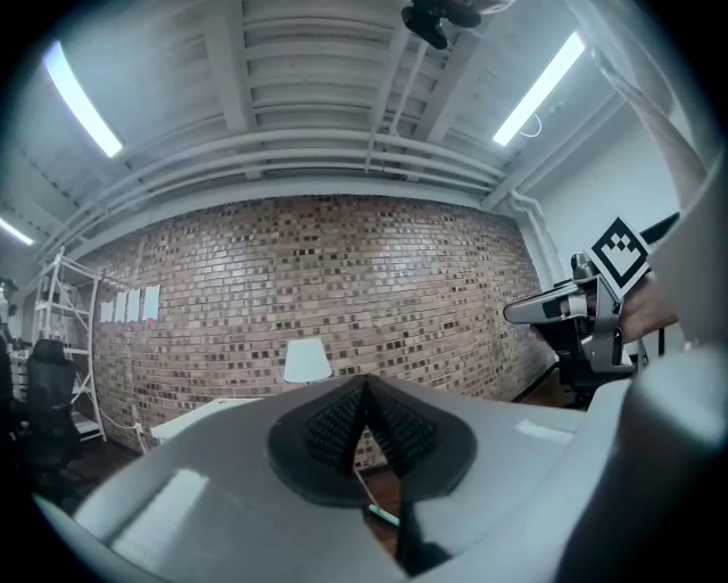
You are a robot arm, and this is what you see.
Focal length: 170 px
- Q: distance between point [289, 335] and point [414, 372], in meters?
= 0.95
- Which is the closer of the two, point [289, 335] or point [431, 351]?
= point [289, 335]
- In this picture, how far from the camera is point [414, 372], in meters?
= 1.20
- Give me the range from the camera to point [437, 352]. (Unit: meters)
= 1.28
- Does point [297, 249] appear deeper in the image than point [367, 190]?
= No
- Measure the straight-line distance from point [367, 190] to point [297, 249]. (Unit: meters)
= 0.94
- Could you estimate how far point [489, 351] is from the camera, in meters?
= 1.38
